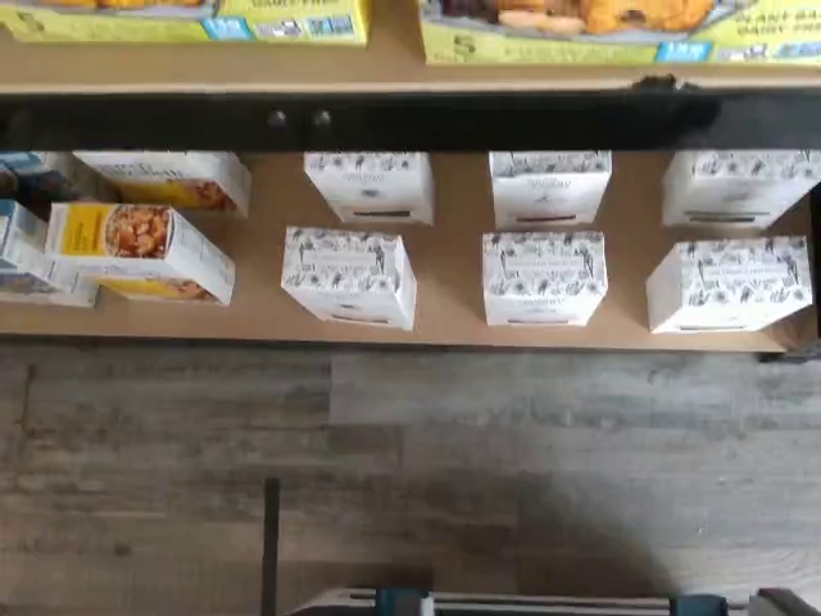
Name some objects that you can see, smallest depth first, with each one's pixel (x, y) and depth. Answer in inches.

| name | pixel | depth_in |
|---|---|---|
| yellow green food box | [592, 32] | 11.3 |
| white patterned box | [743, 284] | 29.6 |
| white patterned box | [531, 279] | 30.6 |
| white patterned box | [367, 279] | 31.2 |
| white yellow food box | [136, 252] | 31.7 |
| white patterned box | [717, 189] | 32.7 |
| white patterned box | [533, 189] | 33.6 |
| white yellow food box | [27, 275] | 34.5 |
| white patterned box | [359, 188] | 34.7 |
| white yellow food box | [42, 177] | 35.2 |
| white yellow food box | [220, 181] | 35.8 |

